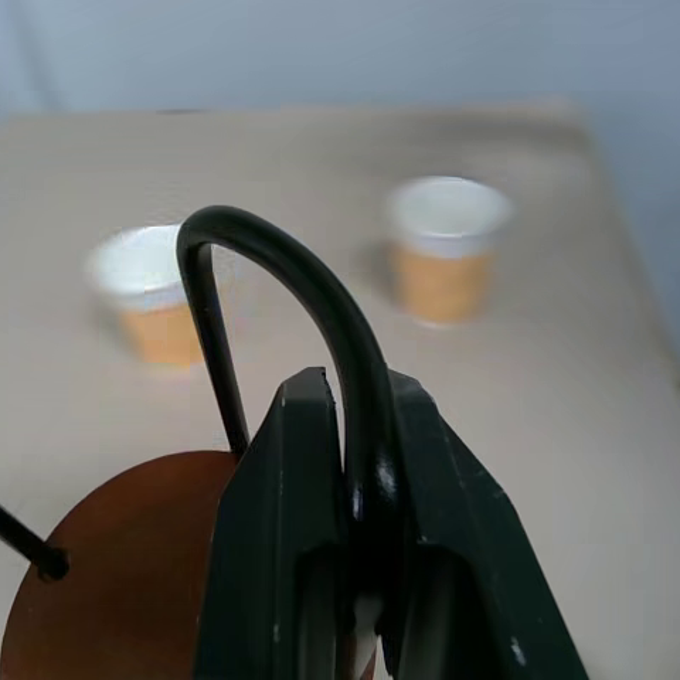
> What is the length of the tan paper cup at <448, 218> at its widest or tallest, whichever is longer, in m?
0.100 metres
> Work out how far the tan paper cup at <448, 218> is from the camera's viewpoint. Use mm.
362 millimetres
